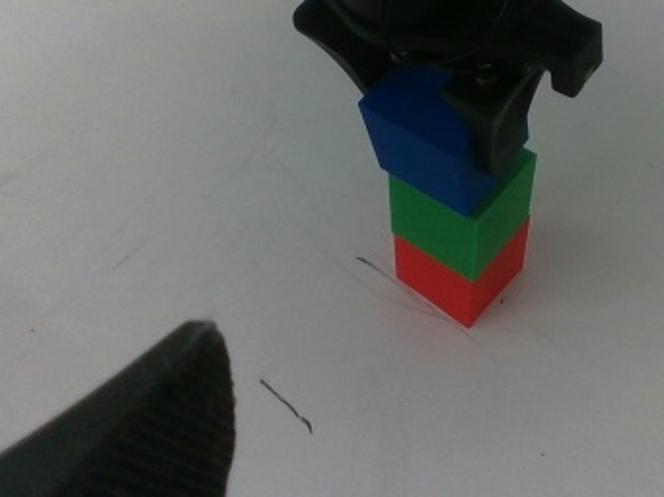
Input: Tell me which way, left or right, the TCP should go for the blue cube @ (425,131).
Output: left
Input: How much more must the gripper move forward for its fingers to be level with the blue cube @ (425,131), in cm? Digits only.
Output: 22.0
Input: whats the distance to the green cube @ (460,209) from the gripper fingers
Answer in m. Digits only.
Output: 0.253
